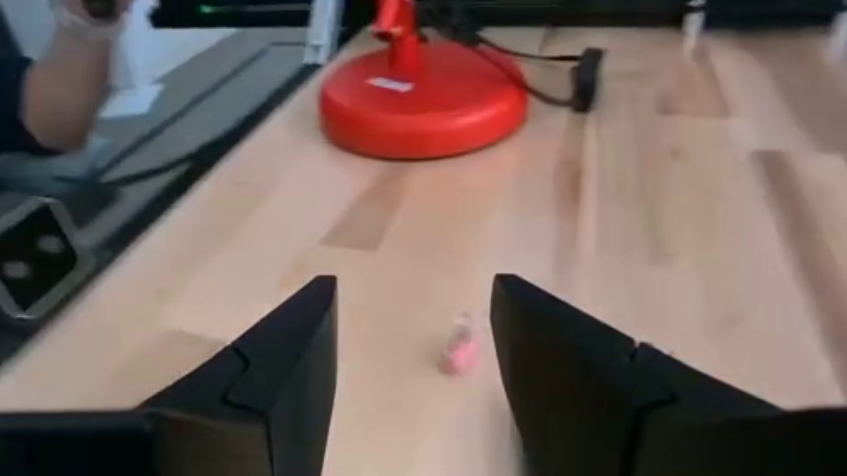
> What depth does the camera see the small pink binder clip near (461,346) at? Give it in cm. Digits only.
21.2
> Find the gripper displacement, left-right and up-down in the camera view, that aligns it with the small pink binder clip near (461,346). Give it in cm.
right by 2.3; down by 7.1
